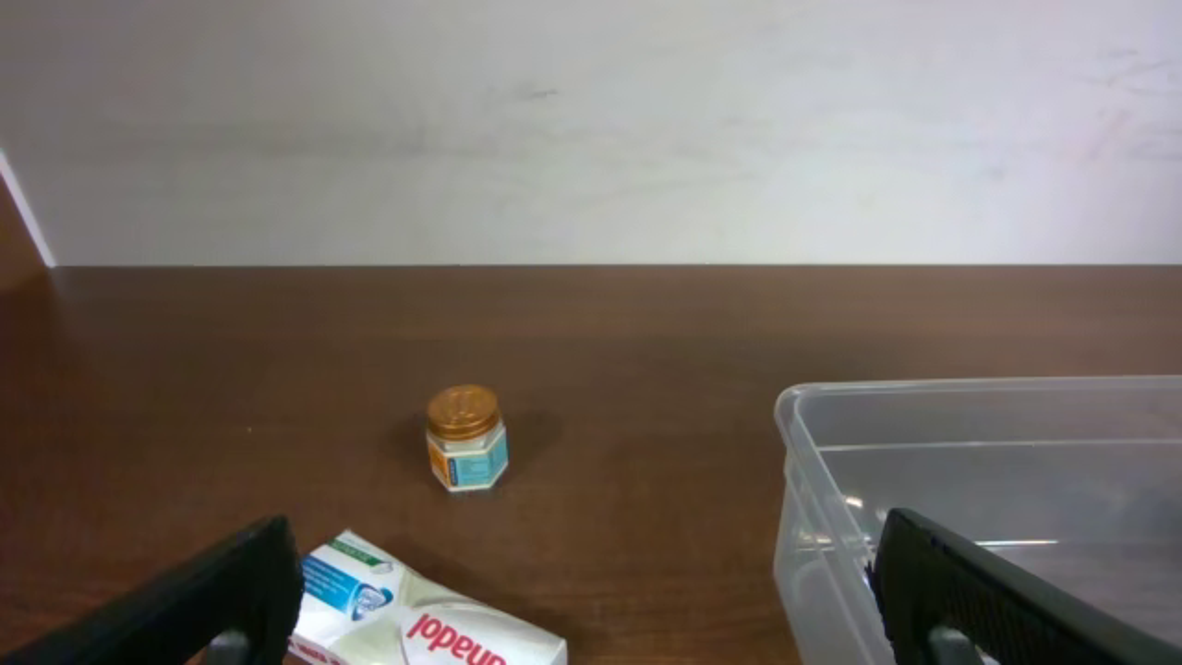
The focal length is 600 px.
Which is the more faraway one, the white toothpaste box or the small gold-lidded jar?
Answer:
The more distant is the small gold-lidded jar.
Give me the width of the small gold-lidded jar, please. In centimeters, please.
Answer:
That'd be about 4.3 cm.
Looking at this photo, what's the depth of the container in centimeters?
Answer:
That's 23.5 cm.
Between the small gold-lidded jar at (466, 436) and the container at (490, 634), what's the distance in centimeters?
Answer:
Roughly 11.2 cm in a straight line.
